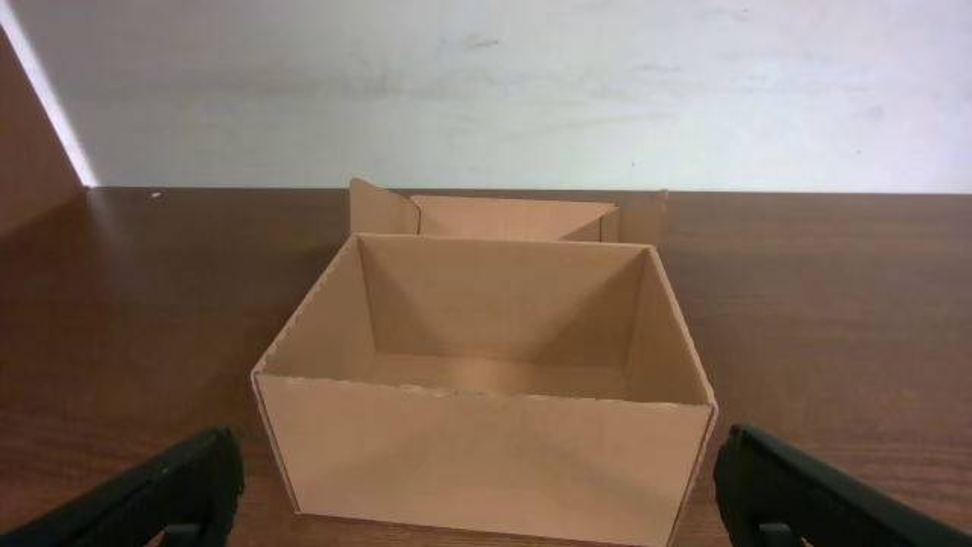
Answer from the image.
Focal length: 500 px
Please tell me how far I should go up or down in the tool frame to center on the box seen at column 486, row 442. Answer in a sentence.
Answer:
Go 90 mm down.
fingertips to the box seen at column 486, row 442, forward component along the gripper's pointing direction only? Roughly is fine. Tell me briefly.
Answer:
92 mm from the fingertips.
